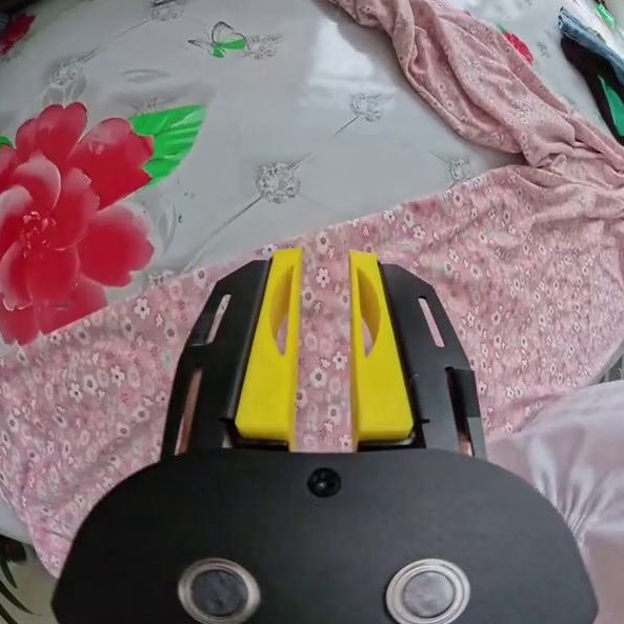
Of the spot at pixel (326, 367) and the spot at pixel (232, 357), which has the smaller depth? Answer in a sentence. It looks like the spot at pixel (232, 357) is nearer.
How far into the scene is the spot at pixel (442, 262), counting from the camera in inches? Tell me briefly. Around 9.1 inches.
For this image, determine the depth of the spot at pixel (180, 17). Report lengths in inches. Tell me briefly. 6.4 inches.
